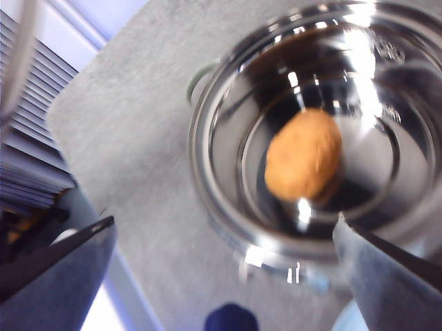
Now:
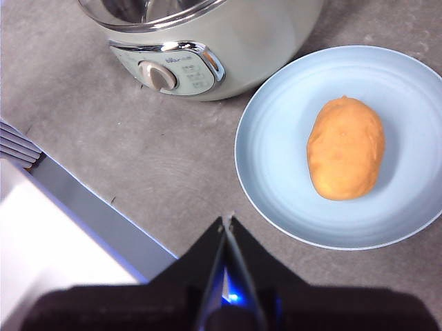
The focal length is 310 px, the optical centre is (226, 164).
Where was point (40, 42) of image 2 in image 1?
[128, 110]
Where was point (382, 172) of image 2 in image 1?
out of view
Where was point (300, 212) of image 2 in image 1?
out of view
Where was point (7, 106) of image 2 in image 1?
[87, 173]
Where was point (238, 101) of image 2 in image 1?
hidden
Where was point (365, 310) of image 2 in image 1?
on the gripper
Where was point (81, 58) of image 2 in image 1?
[166, 146]
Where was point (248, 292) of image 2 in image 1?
on the gripper
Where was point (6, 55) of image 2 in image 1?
[93, 111]
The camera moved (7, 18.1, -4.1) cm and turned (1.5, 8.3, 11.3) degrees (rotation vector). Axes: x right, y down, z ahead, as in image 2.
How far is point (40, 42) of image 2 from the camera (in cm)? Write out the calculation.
Same point in image 1: (128, 110)
Lens distortion: small
Without the rotation = (128, 110) rotated by (-1.5, -8.3, -11.3) degrees = (68, 141)
Disparity in y = 141 − 42 = 99 px
Pixels from centre = 141 − 164 = -23 px
Depth = (focal length × move down − pixels from centre × move ahead) ÷ disparity = (310 × 18.1 − (-23) × (-4.1)) ÷ 99 = (5611 − 94.3) ÷ 99 = 5516.7 ÷ 99 = 55.7 cm
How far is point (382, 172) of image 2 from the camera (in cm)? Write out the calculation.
Same point in image 1: out of view, so can't triangulate
Estimated depth ≈ 28.3 cm
